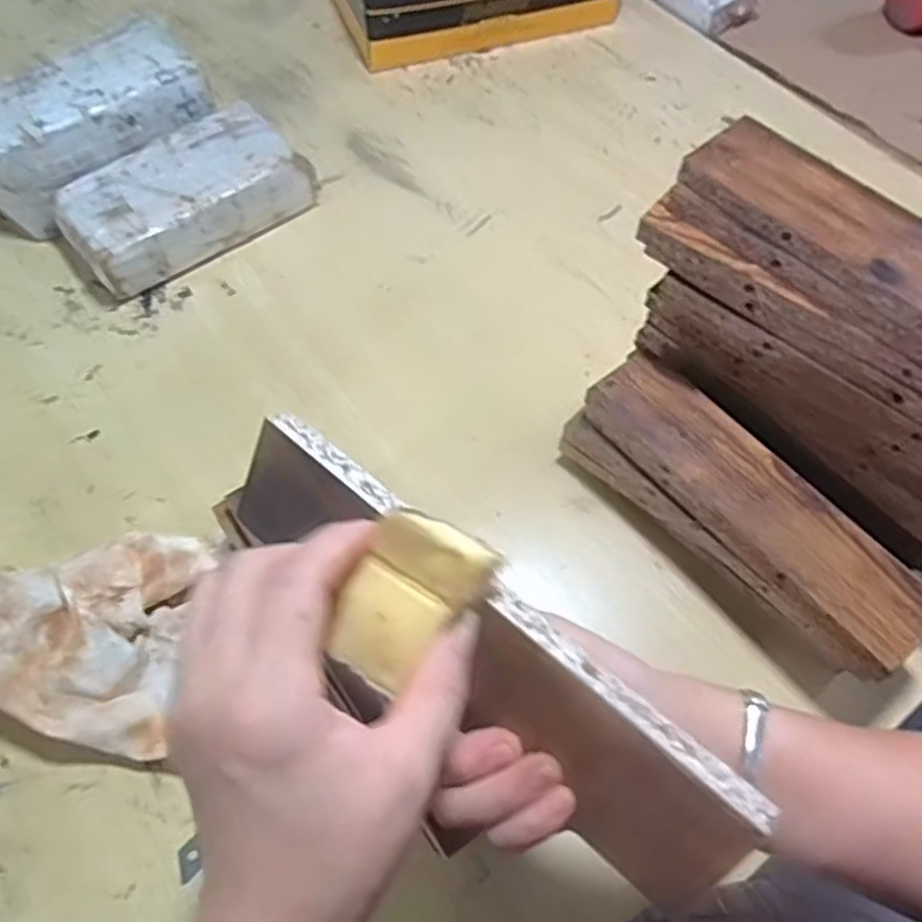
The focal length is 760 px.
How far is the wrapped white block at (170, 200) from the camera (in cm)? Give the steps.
Edge pixels: (75, 253), (290, 145)
Real span ≈ 21.6 cm
Span in the image = √((290 − 75)² + (253 − 145)²) = 241 px
Distance = focal length × real span / span in the image = 760 × 21.6 / 241 = 68.1 cm
